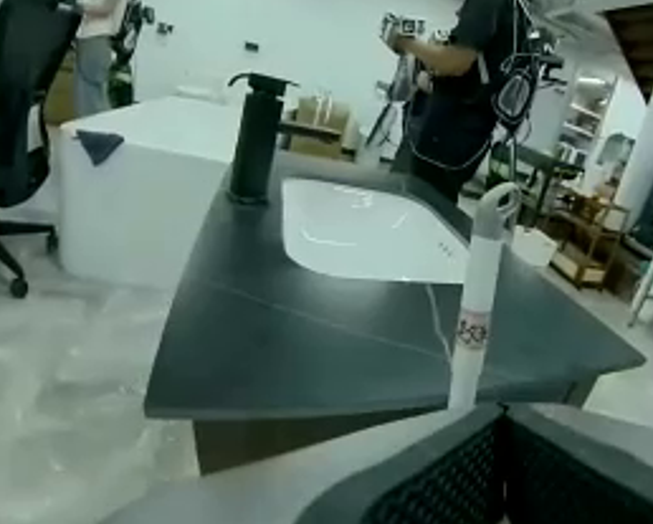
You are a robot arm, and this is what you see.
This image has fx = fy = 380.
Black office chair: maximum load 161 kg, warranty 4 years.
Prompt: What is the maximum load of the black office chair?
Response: 161 kg

Prompt: For the log: distance between the table at pixel 254,320 and the point at 312,398?
Response: approx. 97 millimeters

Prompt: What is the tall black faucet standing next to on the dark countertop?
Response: The white sink basin

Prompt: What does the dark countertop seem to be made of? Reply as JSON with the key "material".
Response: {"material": "stone"}

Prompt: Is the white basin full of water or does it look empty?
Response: The white basin looks empty.

Prompt: Work out whether the spot at pixel 474,297 or the point at 322,188 is the more distant one.
Response: the point at 322,188

Prompt: Which of the point at 148,332 or the table at pixel 254,320 is the shorter distance from the camera?
Response: the table at pixel 254,320

